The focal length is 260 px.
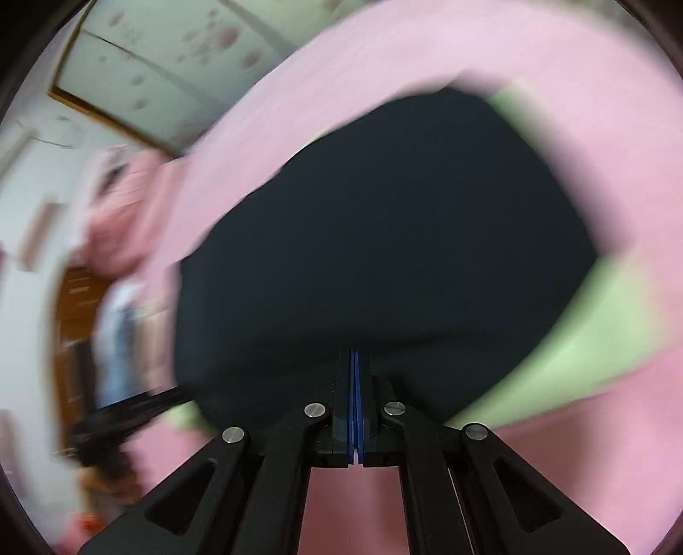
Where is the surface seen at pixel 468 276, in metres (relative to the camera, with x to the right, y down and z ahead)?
(0.062, -0.007, 0.125)

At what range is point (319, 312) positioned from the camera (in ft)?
0.514

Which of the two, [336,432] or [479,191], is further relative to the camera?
[479,191]

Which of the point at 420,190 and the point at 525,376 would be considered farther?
the point at 420,190

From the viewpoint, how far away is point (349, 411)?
0.080 metres

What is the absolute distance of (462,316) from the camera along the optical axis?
0.120m

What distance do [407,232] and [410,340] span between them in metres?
0.062

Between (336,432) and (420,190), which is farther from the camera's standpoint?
(420,190)

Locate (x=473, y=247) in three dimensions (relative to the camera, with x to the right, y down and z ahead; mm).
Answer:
(67, -23, 128)

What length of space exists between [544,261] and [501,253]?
0.025 meters

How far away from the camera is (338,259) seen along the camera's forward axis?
16.3 centimetres

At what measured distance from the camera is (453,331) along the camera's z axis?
120mm

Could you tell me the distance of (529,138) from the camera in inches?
4.99

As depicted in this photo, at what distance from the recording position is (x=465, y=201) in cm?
13.7

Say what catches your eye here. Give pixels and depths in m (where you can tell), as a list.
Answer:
- black garment [383,256]: 0.150 m
- green cloth [598,333]

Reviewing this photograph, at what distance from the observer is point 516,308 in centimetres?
11.0

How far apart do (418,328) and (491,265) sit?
5.1cm

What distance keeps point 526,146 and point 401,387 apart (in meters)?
0.172
